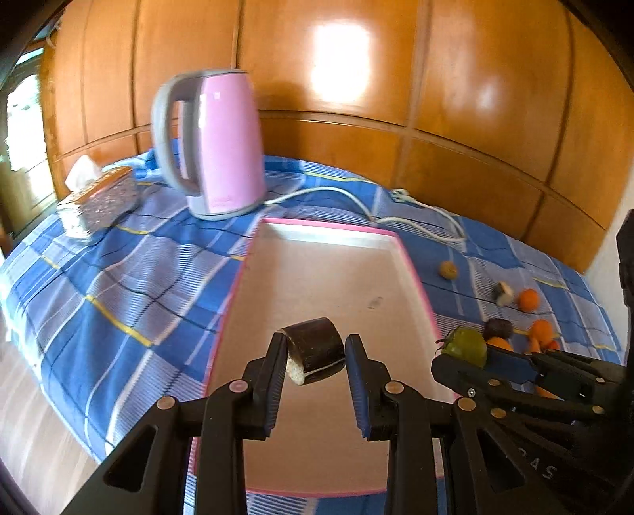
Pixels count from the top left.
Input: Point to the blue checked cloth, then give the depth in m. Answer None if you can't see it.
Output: <118, 285>, 0.238 meters
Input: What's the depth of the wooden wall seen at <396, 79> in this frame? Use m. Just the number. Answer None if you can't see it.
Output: 0.341
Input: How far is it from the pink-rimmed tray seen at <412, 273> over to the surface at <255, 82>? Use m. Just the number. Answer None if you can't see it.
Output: 0.498
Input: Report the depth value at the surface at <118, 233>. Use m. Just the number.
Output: 0.338
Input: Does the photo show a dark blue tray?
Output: no
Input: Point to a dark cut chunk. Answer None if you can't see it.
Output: <314, 350>
